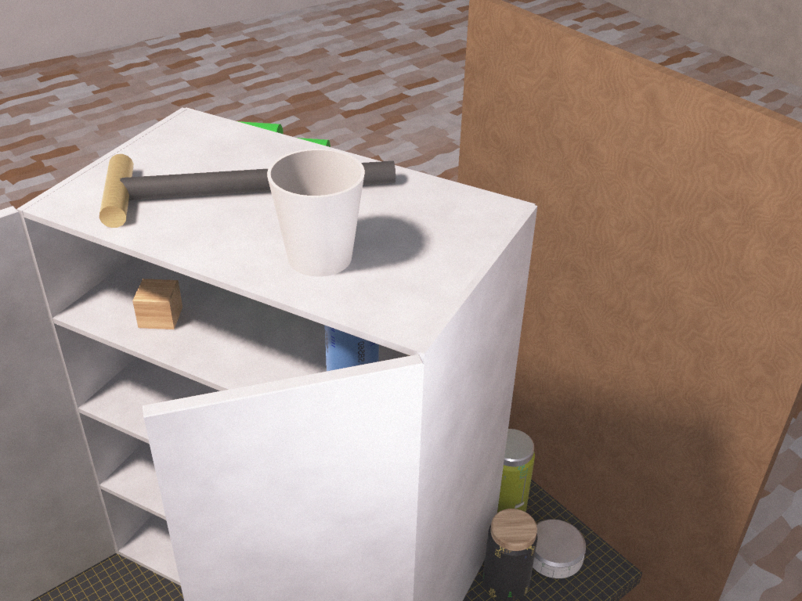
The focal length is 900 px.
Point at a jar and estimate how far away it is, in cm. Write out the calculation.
Position in the image: (510, 555)
Opposite edges: (485, 551), (533, 558)
Apparent span = sqrt((533 - 485)^2 + (558 - 551)^2) = 49 px
True span ≈ 6.5 cm
Distance from the camera = focal length * true span / apparent span = 900 * 6.5 / 49 = 119.4 cm
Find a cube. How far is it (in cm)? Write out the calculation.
Position in the image: (157, 304)
Opposite edges: (156, 328), (158, 279)
Apparent span = sqrt((158 - 156)^2 + (328 - 279)^2) = 49 px
True span ≈ 5.6 cm
Distance from the camera = focal length * true span / apparent span = 900 * 5.6 / 49 = 102.9 cm
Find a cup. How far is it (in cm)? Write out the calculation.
Position in the image: (317, 217)
Opposite edges: (309, 148), (339, 271)
Apparent span = sqrt((339 - 309)^2 + (271 - 148)^2) = 127 px
True span ≈ 12.2 cm
Distance from the camera = focal length * true span / apparent span = 900 * 12.2 / 127 = 86.5 cm
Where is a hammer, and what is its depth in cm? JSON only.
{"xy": [195, 185], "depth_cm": 96.9}
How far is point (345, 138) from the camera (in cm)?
373.7
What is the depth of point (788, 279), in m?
1.274
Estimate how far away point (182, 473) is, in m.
0.774
